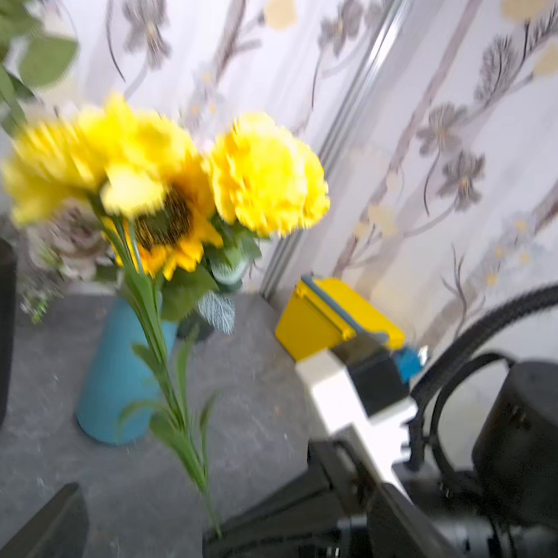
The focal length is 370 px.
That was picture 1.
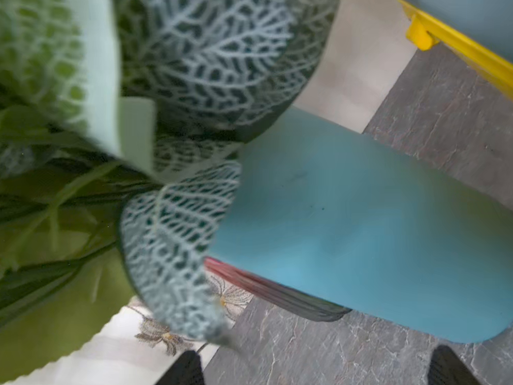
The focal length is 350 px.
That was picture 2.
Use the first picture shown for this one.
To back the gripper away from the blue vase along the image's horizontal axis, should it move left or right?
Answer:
Right.
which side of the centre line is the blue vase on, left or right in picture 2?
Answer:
Right.
